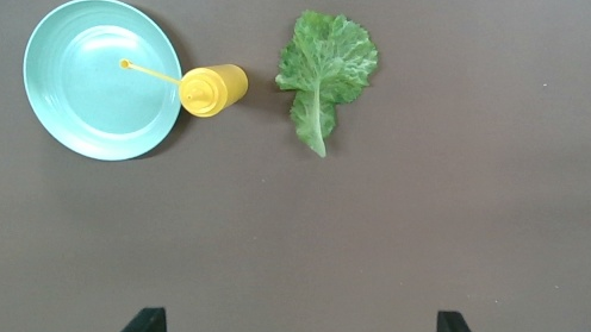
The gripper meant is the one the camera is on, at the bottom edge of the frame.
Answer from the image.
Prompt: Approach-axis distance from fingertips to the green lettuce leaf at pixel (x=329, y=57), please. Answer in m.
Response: approx. 0.42 meters

